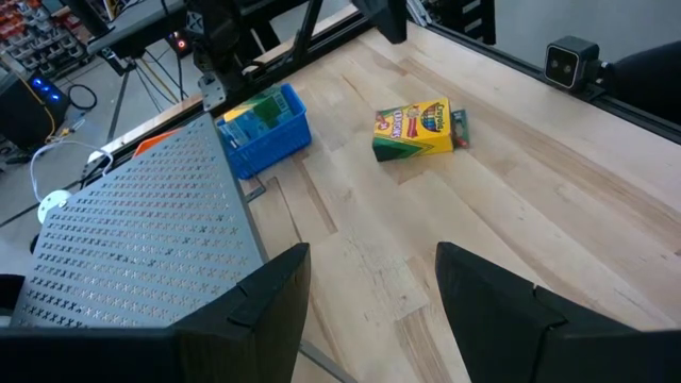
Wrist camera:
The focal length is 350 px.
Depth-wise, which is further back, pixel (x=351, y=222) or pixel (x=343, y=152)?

pixel (x=343, y=152)

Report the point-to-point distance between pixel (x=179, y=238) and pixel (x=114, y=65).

1034 millimetres

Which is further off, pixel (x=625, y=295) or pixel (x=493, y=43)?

pixel (x=493, y=43)

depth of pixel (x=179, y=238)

272 millimetres

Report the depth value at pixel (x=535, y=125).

395 millimetres

